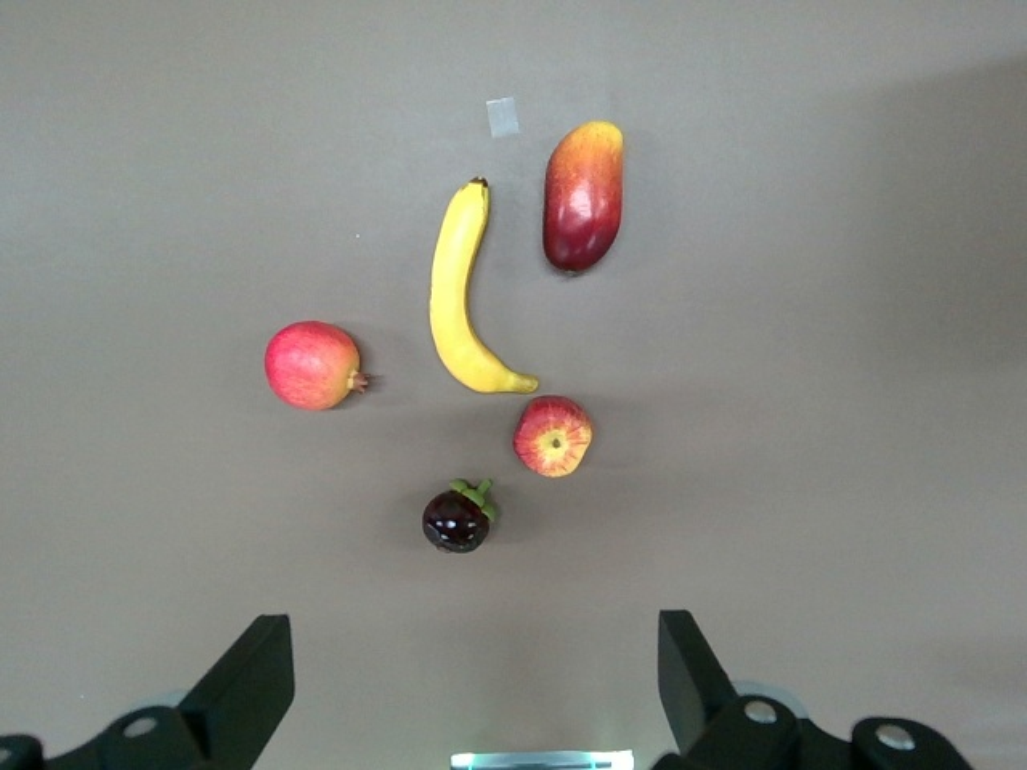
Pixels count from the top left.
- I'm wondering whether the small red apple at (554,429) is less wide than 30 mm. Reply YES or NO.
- NO
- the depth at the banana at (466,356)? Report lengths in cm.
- Estimated at 54.0 cm.
